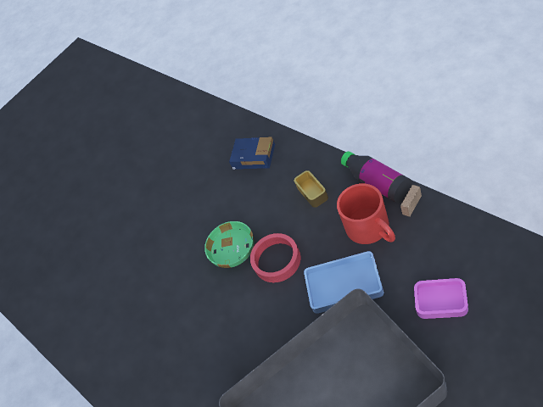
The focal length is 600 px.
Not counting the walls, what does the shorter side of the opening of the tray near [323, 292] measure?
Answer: Around 7.6 cm.
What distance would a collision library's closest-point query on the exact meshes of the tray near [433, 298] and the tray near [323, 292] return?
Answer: Around 5.3 cm.
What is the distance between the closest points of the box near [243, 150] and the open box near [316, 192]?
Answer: Around 8.6 cm.
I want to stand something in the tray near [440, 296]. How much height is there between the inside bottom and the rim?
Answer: Around 1.3 cm.
